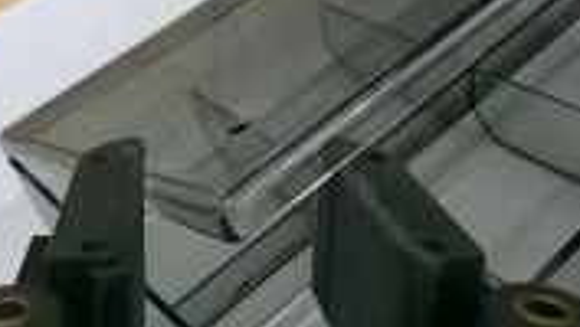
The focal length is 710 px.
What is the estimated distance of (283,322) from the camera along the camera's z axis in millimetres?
191

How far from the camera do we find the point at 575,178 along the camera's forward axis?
0.215m

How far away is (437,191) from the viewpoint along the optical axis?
21.7cm

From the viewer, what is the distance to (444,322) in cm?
7.9

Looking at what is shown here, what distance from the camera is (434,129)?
0.226 meters

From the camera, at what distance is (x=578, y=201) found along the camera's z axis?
0.210 meters

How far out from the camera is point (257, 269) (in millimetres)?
192

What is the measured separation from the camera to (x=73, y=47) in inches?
11.93

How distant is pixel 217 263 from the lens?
18.6 centimetres

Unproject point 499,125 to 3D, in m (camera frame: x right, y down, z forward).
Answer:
(0.063, -0.012, 0.231)
